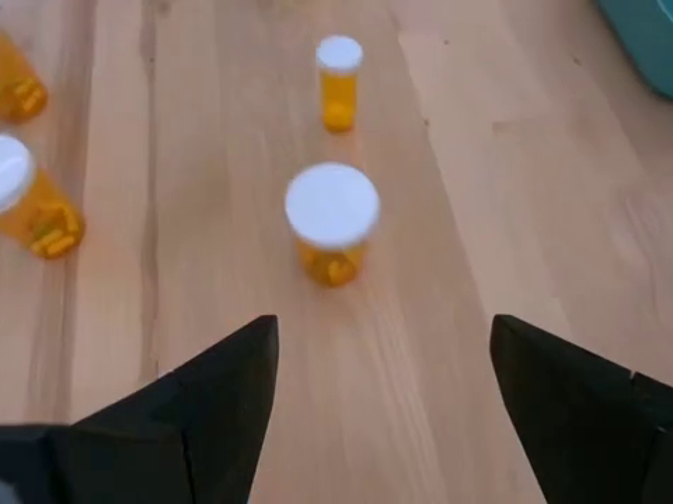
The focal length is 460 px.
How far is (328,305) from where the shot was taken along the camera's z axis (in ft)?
0.870

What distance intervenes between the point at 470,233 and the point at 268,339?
8.62 inches

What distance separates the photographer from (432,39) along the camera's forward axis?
1.174 feet

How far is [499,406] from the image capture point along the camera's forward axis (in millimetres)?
242

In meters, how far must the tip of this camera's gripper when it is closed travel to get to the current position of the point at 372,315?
0.155

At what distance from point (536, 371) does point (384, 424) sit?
0.553ft

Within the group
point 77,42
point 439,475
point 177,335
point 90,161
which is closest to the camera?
point 439,475

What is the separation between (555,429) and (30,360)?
27.1 centimetres

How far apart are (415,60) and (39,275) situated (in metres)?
0.297

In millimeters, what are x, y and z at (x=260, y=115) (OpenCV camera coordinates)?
(-54, -97, 324)

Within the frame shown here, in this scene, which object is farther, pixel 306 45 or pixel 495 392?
pixel 306 45

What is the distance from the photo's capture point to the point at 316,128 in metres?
0.320

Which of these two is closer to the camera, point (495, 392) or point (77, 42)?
point (495, 392)

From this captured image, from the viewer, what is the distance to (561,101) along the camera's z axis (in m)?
0.332

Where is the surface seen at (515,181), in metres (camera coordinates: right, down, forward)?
(0.120, -0.047, 0.303)

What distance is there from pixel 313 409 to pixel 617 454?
0.193 meters

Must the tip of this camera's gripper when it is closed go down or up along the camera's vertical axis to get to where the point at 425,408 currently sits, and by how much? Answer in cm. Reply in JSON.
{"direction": "down", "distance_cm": 6.5}

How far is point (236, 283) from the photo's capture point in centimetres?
27.1

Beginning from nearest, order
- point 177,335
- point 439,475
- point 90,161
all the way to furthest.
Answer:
1. point 439,475
2. point 177,335
3. point 90,161

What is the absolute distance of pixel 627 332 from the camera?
260mm

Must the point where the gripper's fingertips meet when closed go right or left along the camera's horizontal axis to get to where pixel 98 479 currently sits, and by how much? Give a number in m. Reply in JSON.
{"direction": "left", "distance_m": 0.033}

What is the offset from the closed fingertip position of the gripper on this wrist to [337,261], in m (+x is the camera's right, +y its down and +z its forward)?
(-0.011, -0.014, 0.137)

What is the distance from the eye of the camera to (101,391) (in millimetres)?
244

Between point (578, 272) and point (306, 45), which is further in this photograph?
point (306, 45)

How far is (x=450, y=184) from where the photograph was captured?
0.301m

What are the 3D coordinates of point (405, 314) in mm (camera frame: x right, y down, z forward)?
(40, 36, 263)

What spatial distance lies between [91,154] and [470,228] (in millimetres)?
257
